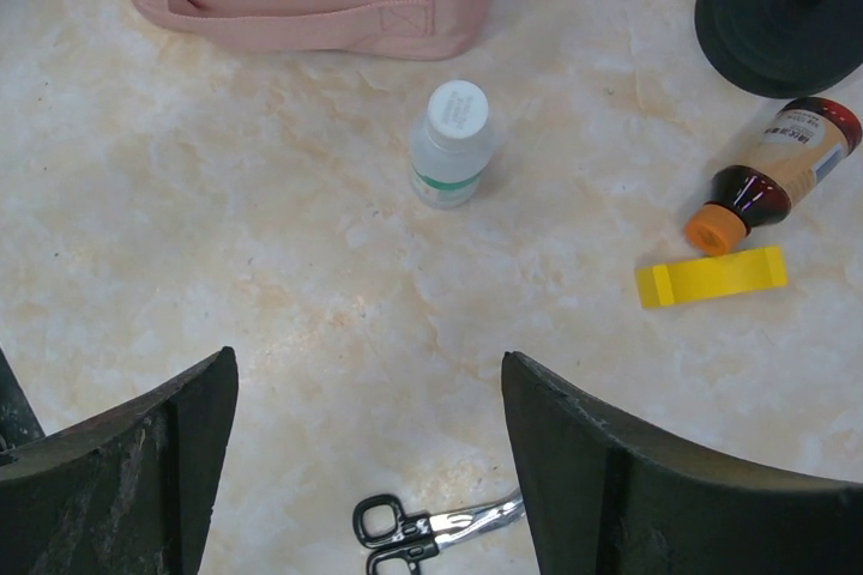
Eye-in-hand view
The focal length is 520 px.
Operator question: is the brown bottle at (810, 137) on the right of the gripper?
Yes
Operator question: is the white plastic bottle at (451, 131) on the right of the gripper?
Yes
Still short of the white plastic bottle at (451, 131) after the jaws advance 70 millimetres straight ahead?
Yes
